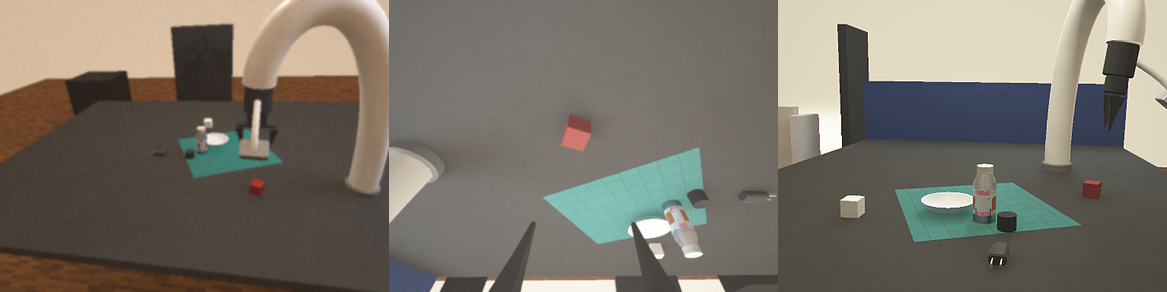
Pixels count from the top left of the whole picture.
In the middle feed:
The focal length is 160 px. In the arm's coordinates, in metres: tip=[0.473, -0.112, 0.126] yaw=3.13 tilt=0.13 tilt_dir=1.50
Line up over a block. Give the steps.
Block: pixel (576, 133)
Going straight down, the gripper lands at: (584, 114)
Error right in the image ≈ -0.011 m
Error up in the image ≈ -0.010 m
Image right, in the arm's axes = (cos(yaw), sin(yaw)) = (cos(3.13), sin(3.13)) = (-1.000, 0.012)
Image up, in the arm's axes = (-sin(yaw), cos(yaw)) = (-0.012, -1.000)
Move = error right × image right + error up × image up = -0.011 × (-1.000, 0.012) + (-0.010) × (-0.012, -1.000) = (0.011, 0.010) m
Goal = tip + move = (0.473, -0.112) + (0.011, 0.010) = (0.484, -0.102) m
Length of the move = √(0.011² + 0.010²) = 0.015 m
Lined up before moving (within 0.02 m)? 0.015 < 0.02, so yes
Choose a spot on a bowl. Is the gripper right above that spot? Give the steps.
Bowl: pixel (651, 226)
Going straight down, the gripper lands at: (584, 114)
Error right in the image ≈ 0.187 m
Error up in the image ≈ -0.338 m
Image right, in the arm's axes = (cos(yaw), sin(yaw)) = (cos(3.13), sin(3.13)) = (-1.000, 0.012)
Image up, in the arm's axes = (-sin(yaw), cos(yaw)) = (-0.012, -1.000)
Move = error right × image right + error up × image up = 0.187 × (-1.000, 0.012) + (-0.338) × (-0.012, -1.000) = (-0.183, 0.340) m
Goal = tip + move = (0.473, -0.112) + (-0.183, 0.340) = (0.290, 0.228) m
Length of the move = √((-0.183)² + 0.340²) = 0.386 m
Lined up (within 0.02 m)? 0.386 ≥ 0.02, so no
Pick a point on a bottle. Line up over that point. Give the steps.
Bottle: pixel (681, 228)
Going straight down, the gripper lands at: (584, 114)
Error right in the image ≈ 0.196 m
Error up in the image ≈ -0.217 m
Image right, in the arm's axes = (cos(yaw), sin(yaw)) = (cos(3.13), sin(3.13)) = (-1.000, 0.012)
Image up, in the arm's axes = (-sin(yaw), cos(yaw)) = (-0.012, -1.000)
Move = error right × image right + error up × image up = 0.196 × (-1.000, 0.012) + (-0.217) × (-0.012, -1.000) = (-0.193, 0.219) m
Goal = tip + move = (0.473, -0.112) + (-0.193, 0.219) = (0.280, 0.107) m
Length of the move = √((-0.193)² + 0.219²) = 0.292 m
Lined up before moving (within 0.02 m)? 0.292 ≥ 0.02, so no
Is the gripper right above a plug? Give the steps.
Plug: pixel (754, 196)
Going straight down, the gripper lands at: (584, 114)
Error right in the image ≈ 0.353 m
Error up in the image ≈ -0.176 m
Image right, in the arm's axes = (cos(yaw), sin(yaw)) = (cos(3.13), sin(3.13)) = (-1.000, 0.012)
Image up, in the arm's axes = (-sin(yaw), cos(yaw)) = (-0.012, -1.000)
Move = error right × image right + error up × image up = 0.353 × (-1.000, 0.012) + (-0.176) × (-0.012, -1.000) = (-0.351, 0.180) m
Goal = tip + move = (0.473, -0.112) + (-0.351, 0.180) = (0.122, 0.068) m
Length of the move = √((-0.351)² + 0.180²) = 0.394 m
Lined up (within 0.02 m)? 0.394 ≥ 0.02, so no
